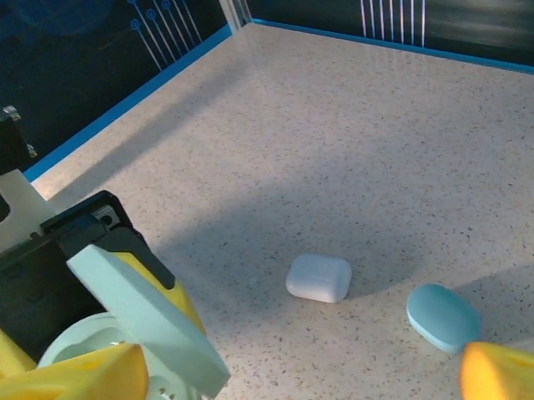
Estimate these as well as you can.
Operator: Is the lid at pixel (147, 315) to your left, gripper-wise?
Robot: yes
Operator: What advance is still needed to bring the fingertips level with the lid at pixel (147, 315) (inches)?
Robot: 0.4 in
